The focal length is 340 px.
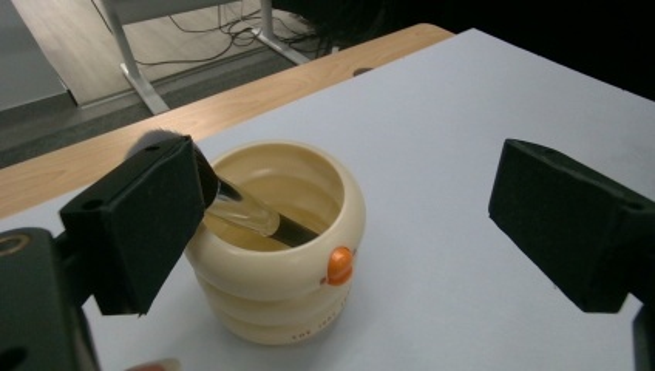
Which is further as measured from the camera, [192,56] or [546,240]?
[192,56]

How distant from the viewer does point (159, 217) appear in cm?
7.4

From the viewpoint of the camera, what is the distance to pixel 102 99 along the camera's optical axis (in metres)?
1.59

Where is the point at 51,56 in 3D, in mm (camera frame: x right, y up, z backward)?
(-1538, 721, -1854)

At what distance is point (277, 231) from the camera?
202 mm

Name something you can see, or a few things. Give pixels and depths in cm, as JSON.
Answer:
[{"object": "brush", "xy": [247, 215], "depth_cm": 17.6}]

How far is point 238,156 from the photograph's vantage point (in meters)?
0.21

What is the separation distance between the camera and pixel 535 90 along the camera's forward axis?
46.9cm

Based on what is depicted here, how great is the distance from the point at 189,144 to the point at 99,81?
2046 millimetres

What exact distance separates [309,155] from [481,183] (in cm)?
21.1

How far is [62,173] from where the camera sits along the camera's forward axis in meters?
0.34

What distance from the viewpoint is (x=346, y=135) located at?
37.8cm

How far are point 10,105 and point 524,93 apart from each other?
1865 millimetres

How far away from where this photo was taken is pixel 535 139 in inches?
15.42

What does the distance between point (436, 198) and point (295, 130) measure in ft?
0.55

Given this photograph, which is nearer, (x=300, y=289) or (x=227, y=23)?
(x=300, y=289)

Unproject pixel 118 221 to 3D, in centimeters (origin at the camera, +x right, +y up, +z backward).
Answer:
(-3.9, -0.7, -6.1)

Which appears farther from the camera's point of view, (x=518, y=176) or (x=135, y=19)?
(x=135, y=19)
